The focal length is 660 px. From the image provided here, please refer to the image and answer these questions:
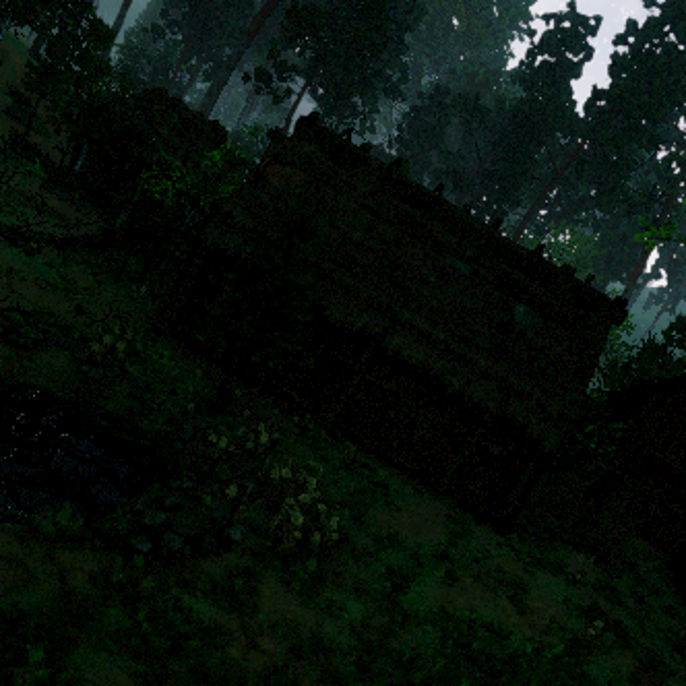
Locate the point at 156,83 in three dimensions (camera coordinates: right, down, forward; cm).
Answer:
(-2075, -2881, 8064)

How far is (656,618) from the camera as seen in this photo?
58.2 ft

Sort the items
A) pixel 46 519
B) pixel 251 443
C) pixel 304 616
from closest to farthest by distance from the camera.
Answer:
pixel 46 519, pixel 304 616, pixel 251 443

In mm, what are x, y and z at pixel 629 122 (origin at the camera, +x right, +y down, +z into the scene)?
(31342, -23459, 71953)

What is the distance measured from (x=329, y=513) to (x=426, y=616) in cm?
416

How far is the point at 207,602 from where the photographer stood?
36.5ft

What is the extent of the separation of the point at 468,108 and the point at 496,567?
69.8 m

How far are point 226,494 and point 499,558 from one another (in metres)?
6.70

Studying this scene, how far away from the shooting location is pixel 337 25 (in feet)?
238

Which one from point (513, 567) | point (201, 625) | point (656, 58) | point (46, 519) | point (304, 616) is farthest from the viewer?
point (656, 58)

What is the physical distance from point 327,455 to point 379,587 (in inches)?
212

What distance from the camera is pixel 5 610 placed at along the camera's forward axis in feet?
30.1

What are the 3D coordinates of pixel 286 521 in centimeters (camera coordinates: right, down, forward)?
(-126, 419, 1503)

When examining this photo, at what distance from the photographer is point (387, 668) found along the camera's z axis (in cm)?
1091

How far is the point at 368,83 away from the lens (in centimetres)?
7368

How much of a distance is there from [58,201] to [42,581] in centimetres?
2392

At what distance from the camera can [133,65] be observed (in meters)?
76.7

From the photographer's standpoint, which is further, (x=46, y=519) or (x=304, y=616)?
(x=304, y=616)

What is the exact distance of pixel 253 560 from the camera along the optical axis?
43.5ft

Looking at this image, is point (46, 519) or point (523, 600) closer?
point (46, 519)

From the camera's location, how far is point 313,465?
16.5m

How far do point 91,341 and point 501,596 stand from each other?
1270cm

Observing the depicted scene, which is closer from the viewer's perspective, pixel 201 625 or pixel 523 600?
pixel 201 625
